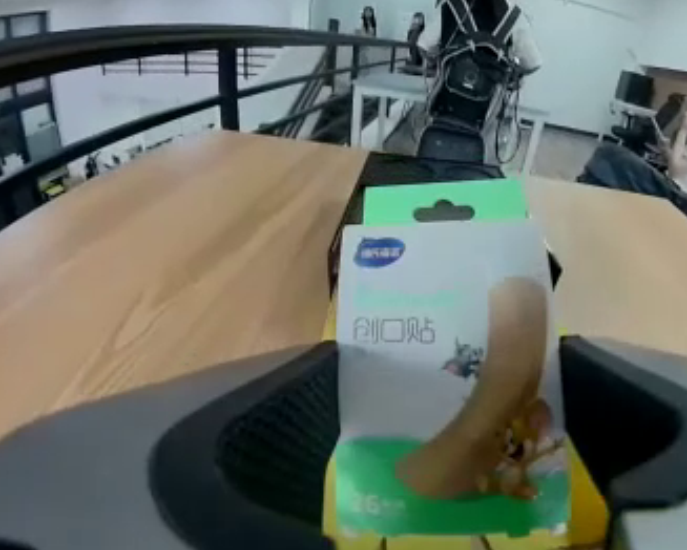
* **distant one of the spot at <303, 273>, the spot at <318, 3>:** spot at <318, 3>
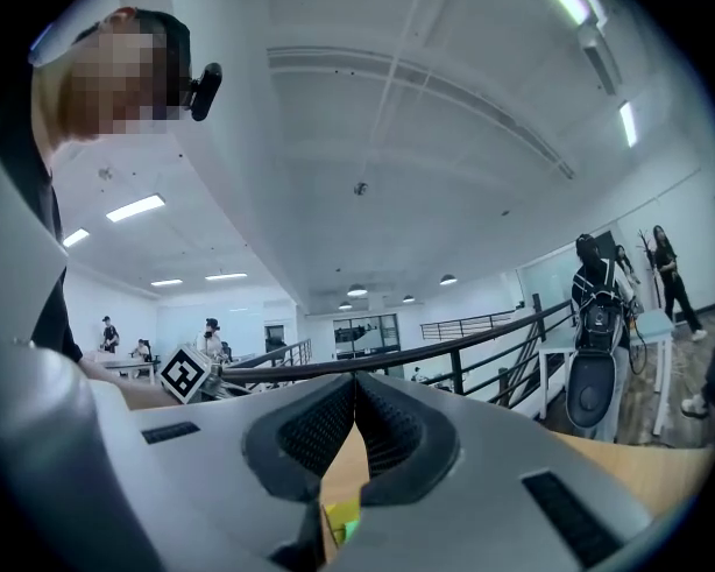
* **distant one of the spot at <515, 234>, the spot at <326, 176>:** spot at <515, 234>
